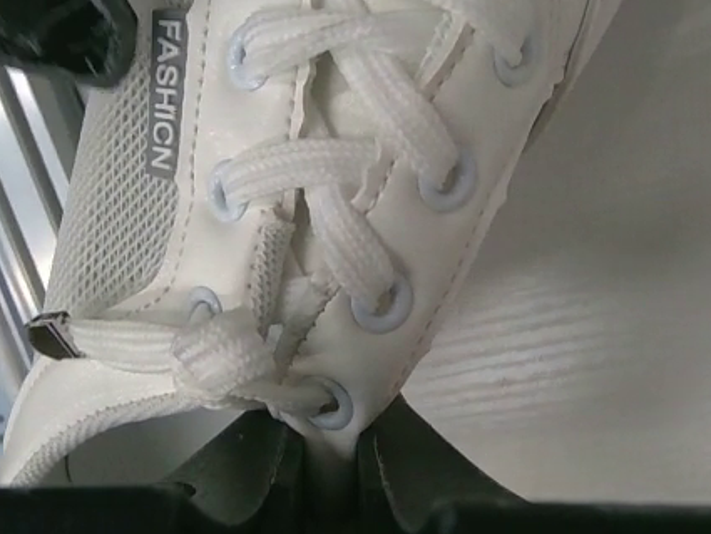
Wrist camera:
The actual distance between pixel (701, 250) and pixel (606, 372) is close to 4.4 centimetres.
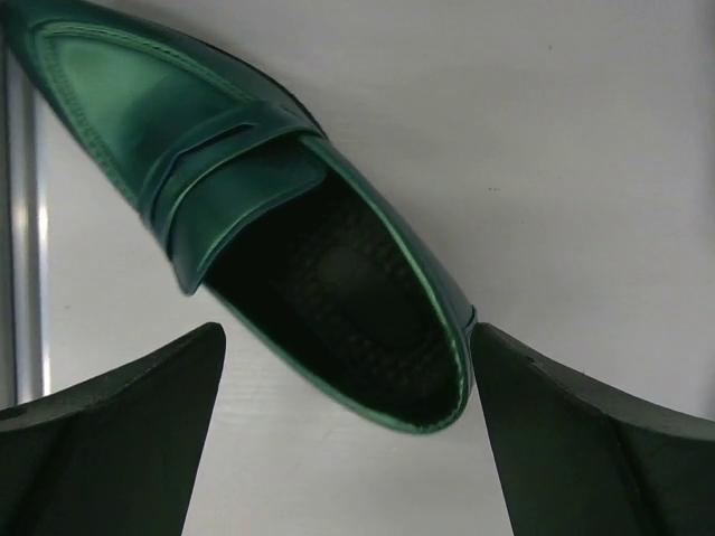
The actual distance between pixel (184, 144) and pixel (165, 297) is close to 11.7 centimetres.
